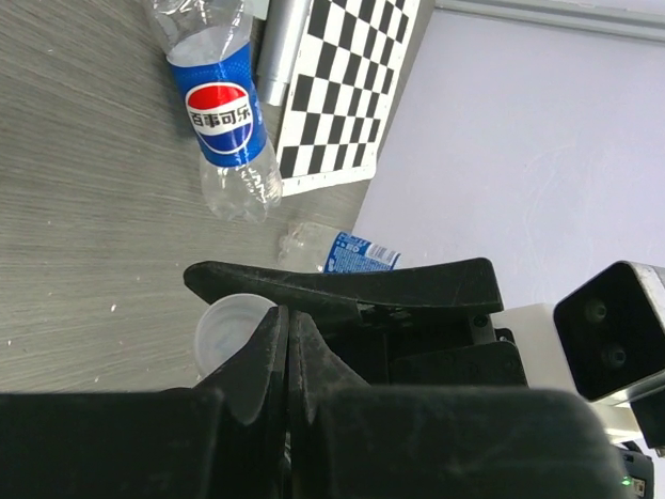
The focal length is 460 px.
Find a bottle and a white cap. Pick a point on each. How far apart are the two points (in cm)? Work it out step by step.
Bottle: pixel (201, 27), depth ≈ 27.7 cm
White cap: pixel (232, 317), depth ≈ 15.6 cm
Difference in the image plane ≈ 16.3 cm
Depth difference = 27.7 − 15.6 = 12.1 cm
Total distance = √(difference in the image plane² + depth difference²) = √(16.3² + 12.1²) = 20.3 cm
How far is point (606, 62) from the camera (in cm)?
69.1
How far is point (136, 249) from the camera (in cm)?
35.1
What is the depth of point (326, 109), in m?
0.54
